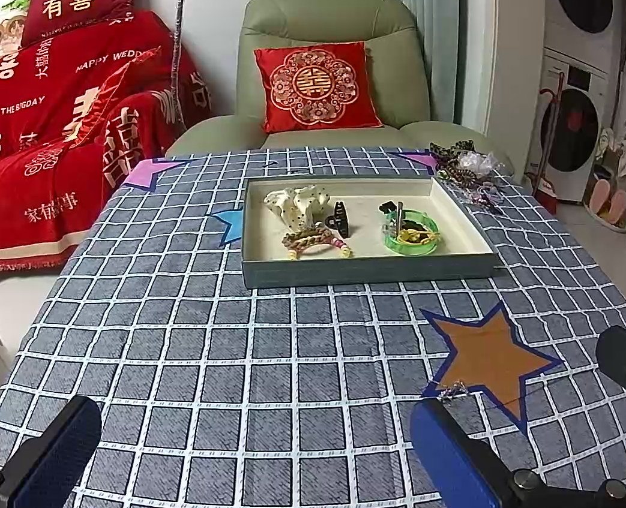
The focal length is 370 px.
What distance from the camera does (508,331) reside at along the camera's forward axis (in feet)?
1.120

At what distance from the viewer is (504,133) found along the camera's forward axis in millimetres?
1359

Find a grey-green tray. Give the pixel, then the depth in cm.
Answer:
(370, 271), 38.4 cm

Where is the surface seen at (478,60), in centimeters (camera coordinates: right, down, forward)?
(70.0, -79.4, 125.8)

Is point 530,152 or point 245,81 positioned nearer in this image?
point 245,81

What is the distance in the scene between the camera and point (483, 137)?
1.042 meters

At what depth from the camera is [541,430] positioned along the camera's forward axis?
9.72 inches

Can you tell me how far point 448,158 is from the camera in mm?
676

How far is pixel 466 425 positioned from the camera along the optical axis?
257 millimetres

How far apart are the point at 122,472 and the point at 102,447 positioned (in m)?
0.030

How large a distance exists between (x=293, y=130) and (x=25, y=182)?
0.992 meters

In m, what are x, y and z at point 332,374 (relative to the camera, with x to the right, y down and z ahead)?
(0.018, 0.099, 0.297)

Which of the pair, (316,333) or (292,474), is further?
(316,333)

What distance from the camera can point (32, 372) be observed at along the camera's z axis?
0.267 m

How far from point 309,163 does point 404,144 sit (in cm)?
55.1

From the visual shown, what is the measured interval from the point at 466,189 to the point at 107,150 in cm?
101.4

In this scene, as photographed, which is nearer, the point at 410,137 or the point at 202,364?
the point at 202,364

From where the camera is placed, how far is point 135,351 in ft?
1.002
